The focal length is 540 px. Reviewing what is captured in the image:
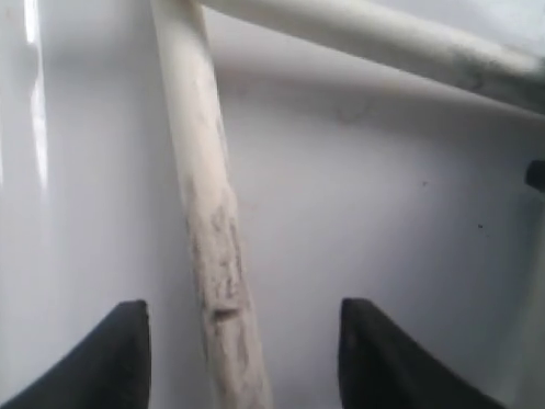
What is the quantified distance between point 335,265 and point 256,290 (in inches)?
0.89

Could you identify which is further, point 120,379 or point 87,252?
point 87,252

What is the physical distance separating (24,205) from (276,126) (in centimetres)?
7.4

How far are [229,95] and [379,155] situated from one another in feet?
0.15

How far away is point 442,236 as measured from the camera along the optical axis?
153 mm

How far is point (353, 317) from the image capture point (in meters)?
0.11

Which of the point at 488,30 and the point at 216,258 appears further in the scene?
the point at 488,30

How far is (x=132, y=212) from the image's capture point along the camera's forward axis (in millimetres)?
148

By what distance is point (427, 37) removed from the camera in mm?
131

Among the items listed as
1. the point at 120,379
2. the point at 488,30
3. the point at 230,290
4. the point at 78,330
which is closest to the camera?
the point at 120,379

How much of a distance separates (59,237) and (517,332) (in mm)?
125

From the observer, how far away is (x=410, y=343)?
0.316 ft

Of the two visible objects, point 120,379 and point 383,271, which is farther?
point 383,271

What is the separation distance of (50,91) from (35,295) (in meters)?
0.06

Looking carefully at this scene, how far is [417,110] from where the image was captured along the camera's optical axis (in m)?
0.16

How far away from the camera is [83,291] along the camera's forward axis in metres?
0.14

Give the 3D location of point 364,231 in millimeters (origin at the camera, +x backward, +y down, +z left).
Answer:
(-151, 8, -25)

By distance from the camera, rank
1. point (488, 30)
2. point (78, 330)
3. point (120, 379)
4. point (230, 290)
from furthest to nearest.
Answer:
1. point (488, 30)
2. point (78, 330)
3. point (230, 290)
4. point (120, 379)

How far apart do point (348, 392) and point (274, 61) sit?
0.304 feet

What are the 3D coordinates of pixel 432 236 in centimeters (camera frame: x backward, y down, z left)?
(-15.3, 0.9, -4.4)

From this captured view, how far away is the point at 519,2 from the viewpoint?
0.17m

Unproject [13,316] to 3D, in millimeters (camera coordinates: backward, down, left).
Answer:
(-139, 29, 68)

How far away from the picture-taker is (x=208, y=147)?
0.12 metres
